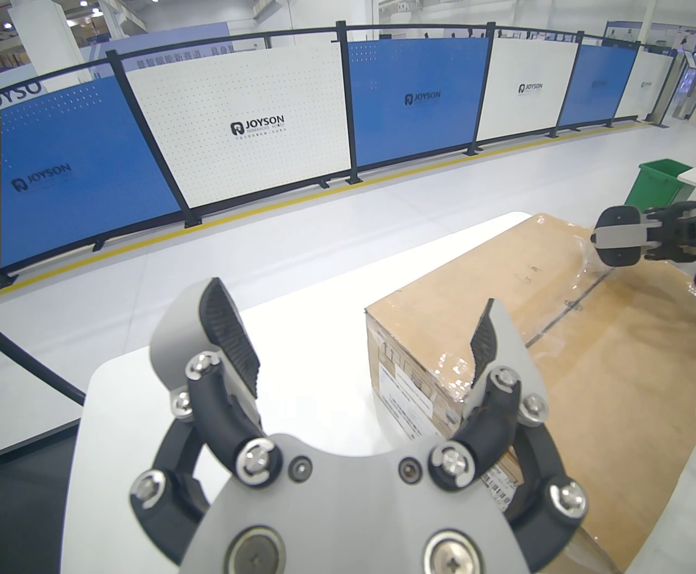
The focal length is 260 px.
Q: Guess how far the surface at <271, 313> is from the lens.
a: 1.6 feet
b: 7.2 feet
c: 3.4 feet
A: a: 1.6 feet
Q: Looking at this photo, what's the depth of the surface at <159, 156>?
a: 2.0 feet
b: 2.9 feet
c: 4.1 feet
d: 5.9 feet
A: d: 5.9 feet
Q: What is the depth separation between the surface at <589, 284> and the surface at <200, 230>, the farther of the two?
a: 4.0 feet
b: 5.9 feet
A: b: 5.9 feet
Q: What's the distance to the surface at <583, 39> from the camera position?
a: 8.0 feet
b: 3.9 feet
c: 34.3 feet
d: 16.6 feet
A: a: 8.0 feet
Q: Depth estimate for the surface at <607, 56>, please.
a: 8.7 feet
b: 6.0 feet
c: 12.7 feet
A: a: 8.7 feet
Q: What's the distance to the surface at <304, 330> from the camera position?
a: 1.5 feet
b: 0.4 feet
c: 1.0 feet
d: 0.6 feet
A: a: 1.5 feet
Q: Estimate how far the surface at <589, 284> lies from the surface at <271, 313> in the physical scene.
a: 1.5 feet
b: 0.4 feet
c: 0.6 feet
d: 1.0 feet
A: a: 1.5 feet
